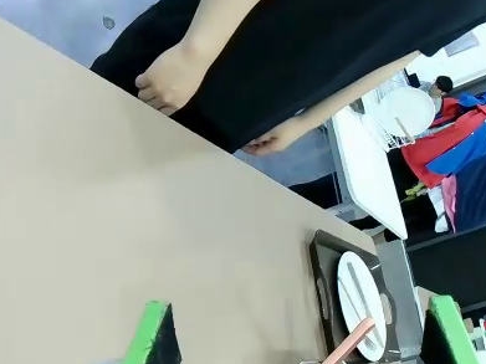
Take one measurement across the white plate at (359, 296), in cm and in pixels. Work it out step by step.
Actual size ≈ 25.2 cm
Edges: (348, 252), (375, 360)
Size in pixels = sqrt((375 - 348)^2 + (360 - 252)^2) = 111 px
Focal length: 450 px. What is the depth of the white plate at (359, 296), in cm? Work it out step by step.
Depth = focal length * actual size / size in pixels = 450 * 25.2 / 111 = 102.2 cm
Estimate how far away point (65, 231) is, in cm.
41.0
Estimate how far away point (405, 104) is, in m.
1.855
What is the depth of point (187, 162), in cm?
63.3
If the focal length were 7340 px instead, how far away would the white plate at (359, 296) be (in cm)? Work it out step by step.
Depth = focal length * actual size / size in pixels = 7340 * 25.2 / 111 = 1666.4 cm
